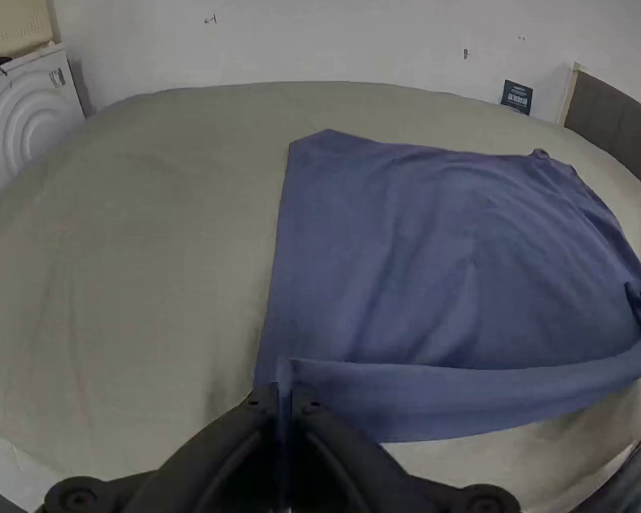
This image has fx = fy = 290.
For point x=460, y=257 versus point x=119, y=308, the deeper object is point x=460, y=257.
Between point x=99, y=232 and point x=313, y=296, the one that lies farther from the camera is point x=99, y=232.
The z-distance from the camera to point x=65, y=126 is 28.0 inches.
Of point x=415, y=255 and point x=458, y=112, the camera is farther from point x=458, y=112.
